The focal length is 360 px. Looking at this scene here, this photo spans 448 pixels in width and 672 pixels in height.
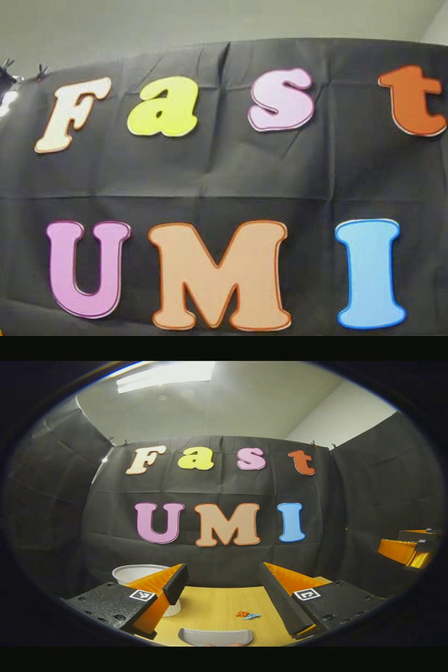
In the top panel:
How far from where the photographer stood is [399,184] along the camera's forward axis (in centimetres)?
91.0

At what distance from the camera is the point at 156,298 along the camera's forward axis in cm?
92.5

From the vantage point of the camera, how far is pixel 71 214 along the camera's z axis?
1131 mm

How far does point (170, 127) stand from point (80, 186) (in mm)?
392

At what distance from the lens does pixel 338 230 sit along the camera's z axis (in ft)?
2.91

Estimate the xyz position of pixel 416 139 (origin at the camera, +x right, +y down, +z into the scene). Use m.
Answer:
(0.587, -0.120, 0.967)

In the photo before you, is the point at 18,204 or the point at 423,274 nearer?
the point at 423,274

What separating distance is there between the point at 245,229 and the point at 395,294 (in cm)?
45.7

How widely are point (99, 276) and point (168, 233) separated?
0.28 meters

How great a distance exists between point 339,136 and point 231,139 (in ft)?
1.11

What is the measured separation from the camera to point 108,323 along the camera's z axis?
926mm

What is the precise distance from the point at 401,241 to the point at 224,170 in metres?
0.57

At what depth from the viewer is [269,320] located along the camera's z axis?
2.689ft

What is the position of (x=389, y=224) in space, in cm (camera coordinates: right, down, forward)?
(44.8, 17.0, 85.7)

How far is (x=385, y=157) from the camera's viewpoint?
95.4cm

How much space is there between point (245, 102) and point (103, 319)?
913 mm

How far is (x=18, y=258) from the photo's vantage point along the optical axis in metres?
1.11

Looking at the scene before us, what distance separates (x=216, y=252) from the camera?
944 millimetres

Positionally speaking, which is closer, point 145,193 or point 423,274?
point 423,274

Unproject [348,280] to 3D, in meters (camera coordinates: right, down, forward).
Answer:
(0.317, 0.329, 0.816)
